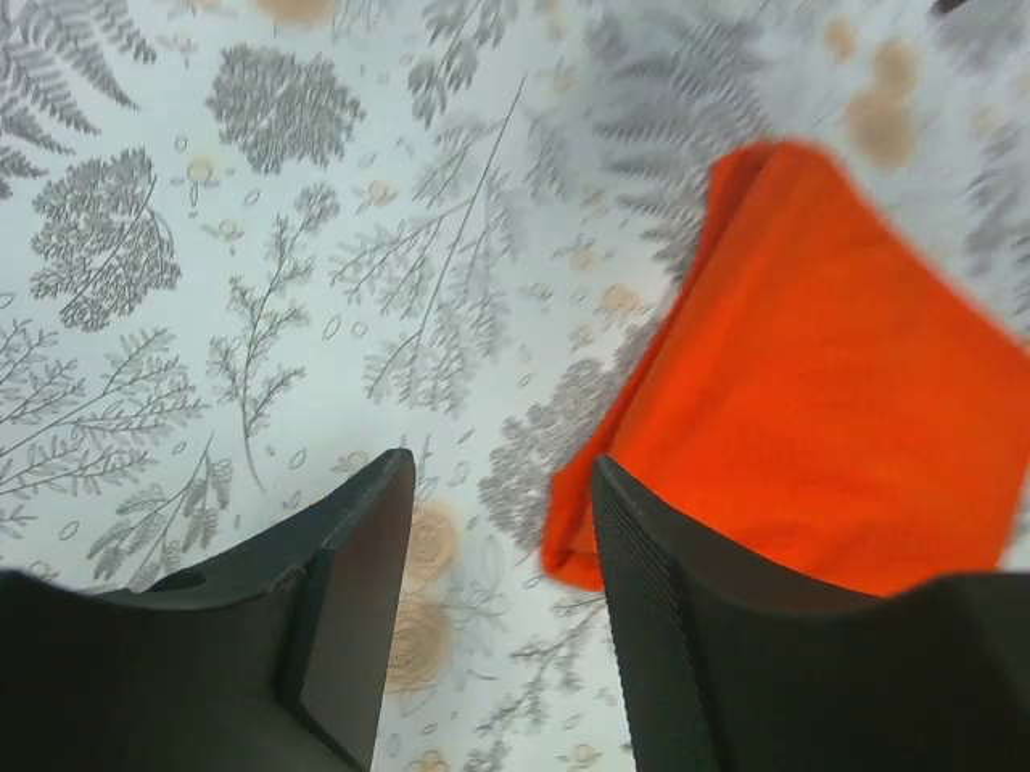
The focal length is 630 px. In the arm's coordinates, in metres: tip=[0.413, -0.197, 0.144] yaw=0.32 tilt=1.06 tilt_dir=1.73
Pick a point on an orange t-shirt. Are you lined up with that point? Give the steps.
Orange t-shirt: pixel (824, 406)
Where the gripper would land if lowered vertically: (416, 478)
Gap right in the picture ~ 0.181 m
Gap up in the picture ~ 0.035 m
Picture right, in the arm's axes = (cos(yaw), sin(yaw)) = (cos(0.32), sin(0.32)) = (0.949, 0.315)
Picture up, in the arm's axes = (-sin(yaw), cos(yaw)) = (-0.315, 0.949)
Move = gap right * picture right + gap up * picture up = 0.181 * (0.949, 0.315) + 0.035 * (-0.315, 0.949) = (0.161, 0.090) m
New position = tip + move = (0.413, -0.197) + (0.161, 0.090) = (0.574, -0.107) m
Distance to move = sqrt(0.161**2 + 0.090**2) = 0.184 m
Lined up (within 0.02 m)? 0.184 >= 0.02, so no
